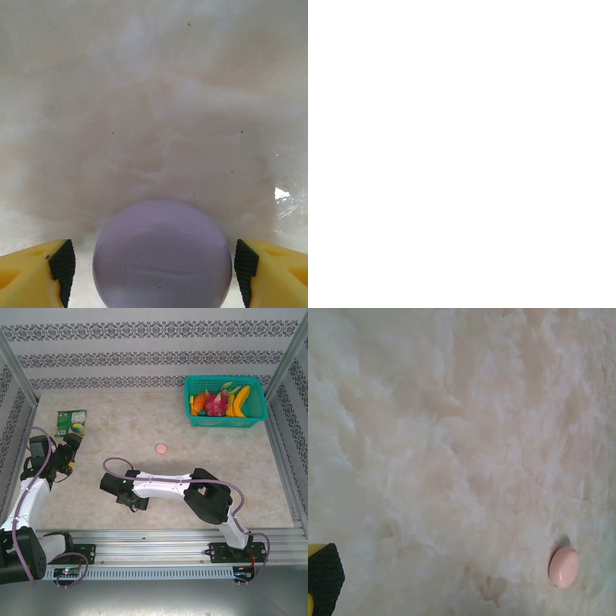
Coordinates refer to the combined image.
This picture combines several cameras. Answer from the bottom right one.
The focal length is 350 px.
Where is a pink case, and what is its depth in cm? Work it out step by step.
Location: (563, 567)
Opposite edges: (562, 588), (565, 547)
Apparent size = √((565 - 562)² + (588 - 547)²) = 41 px
Physical size ≈ 4.8 cm
Depth = focal length · physical size / apparent size = 350 · 4.8 / 41 = 41.0 cm
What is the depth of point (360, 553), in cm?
22.5
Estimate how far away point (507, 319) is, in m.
0.312
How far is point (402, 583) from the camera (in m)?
0.254
